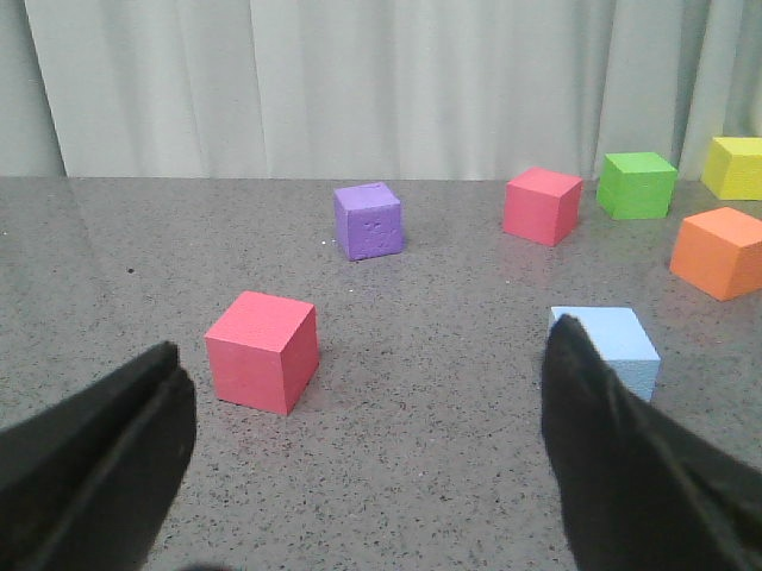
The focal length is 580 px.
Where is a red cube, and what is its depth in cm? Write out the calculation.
Position in the image: (263, 339)
Edges: (248, 406), (273, 296)
Apparent size = √((273 − 248)² + (406 − 296)²) = 113 px
Actual size ≈ 8.3 cm
Distance from the camera = focal length × actual size ÷ apparent size = 580 × 8.3 ÷ 113 = 42.6 cm
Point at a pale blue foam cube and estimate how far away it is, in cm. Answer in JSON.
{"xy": [614, 330], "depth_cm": 41.3}
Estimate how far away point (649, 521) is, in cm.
7.8
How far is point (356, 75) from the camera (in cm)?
73.7
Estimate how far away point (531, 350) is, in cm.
48.5
